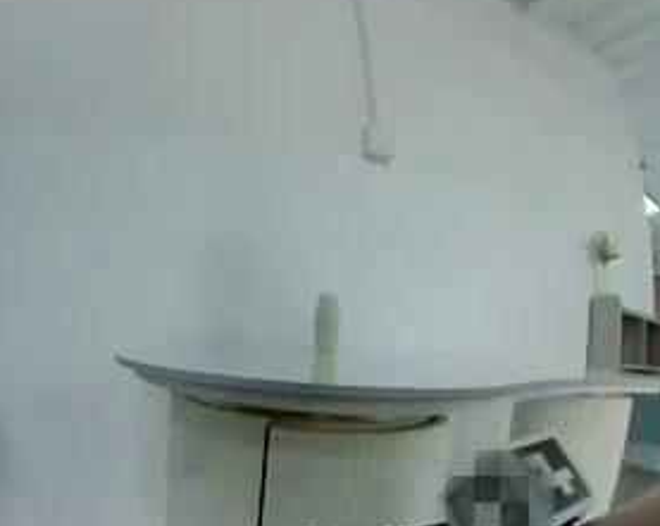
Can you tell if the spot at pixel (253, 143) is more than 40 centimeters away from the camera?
yes

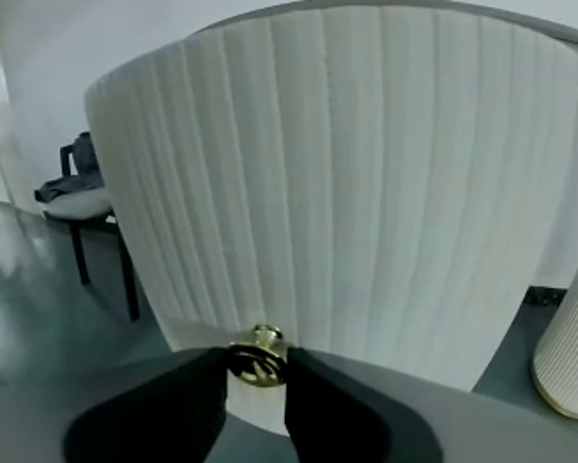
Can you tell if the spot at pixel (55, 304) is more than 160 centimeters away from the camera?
no

